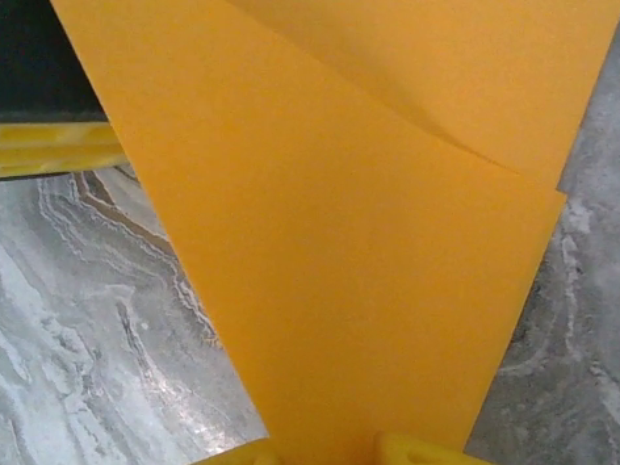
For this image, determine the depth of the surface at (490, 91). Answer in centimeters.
about 9.5 cm
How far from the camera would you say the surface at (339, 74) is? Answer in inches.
about 3.8 in
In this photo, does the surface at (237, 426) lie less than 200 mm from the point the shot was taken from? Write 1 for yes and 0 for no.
1
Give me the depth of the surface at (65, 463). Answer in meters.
about 0.123 m
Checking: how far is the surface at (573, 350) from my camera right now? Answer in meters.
about 0.091 m
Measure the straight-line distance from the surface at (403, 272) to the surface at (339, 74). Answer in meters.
about 0.039 m
